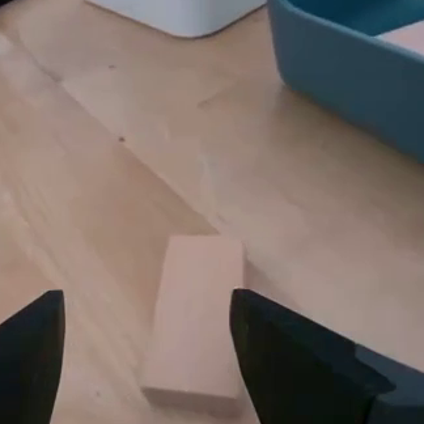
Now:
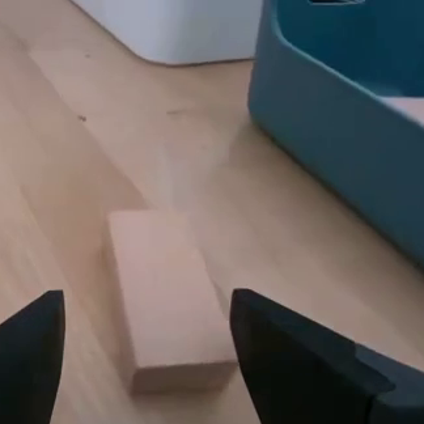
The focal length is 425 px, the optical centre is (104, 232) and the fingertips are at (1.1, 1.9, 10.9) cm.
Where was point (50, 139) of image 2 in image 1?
[97, 172]
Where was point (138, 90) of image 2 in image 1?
[169, 87]
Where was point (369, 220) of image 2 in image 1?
out of view
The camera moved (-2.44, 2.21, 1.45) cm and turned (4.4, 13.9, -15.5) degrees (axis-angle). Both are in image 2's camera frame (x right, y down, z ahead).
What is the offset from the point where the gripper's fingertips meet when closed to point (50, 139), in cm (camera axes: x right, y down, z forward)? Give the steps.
In image 1: (97, 172)
Lens distortion: small
Without the rotation = (97, 172) rotated by (-4.4, -13.9, 15.5) degrees = (6, 190)
Parallax in y = 190 - 139 = 51 px
Pixels from centre = 190 - 232 = -42 px
Depth = (focal length * move down - pixels from centre * move ahead) / parallax = (425 * 2.21 - (-42) * 1.45) / 51 = (939.25 - (-60.9)) / 51 = 1000.15 / 51 = 19.6 cm
Right of the camera = (x - centre x) * depth / focal length = (50 - 104) * 19.6 / 425 = -2.5 cm
Down from the camera = (y - centre y) * depth / focal length = (139 - 232) * 19.6 / 425 = -4.3 cm
From the fingertips = (right, down, depth) - fingertips = (-2.5, -4.3, 19.6) - (1.1, 1.9, 10.9) = (-3.6, -6.2, 8.7) cm
Would the fingertips close on that exact spot? no
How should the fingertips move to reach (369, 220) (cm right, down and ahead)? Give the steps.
In image 1: out of view, so can't triangulate
Depth by eye: about 17.0 cm
Right of the camera = (x - centre x) * depth / focal length = (369 - 104) * 17.0 / 425 = 10.6 cm
Down from the camera = (y - centre y) * depth / focal length = (220 - 232) * 17.0 / 425 = -0.5 cm
From the fingertips = (right, down, depth) - fingertips = (10.6, -0.5, 17.0) - (1.1, 1.9, 10.9) = (9.5, -2.4, 6.1) cm
Would the fingertips close on that exact spot? no
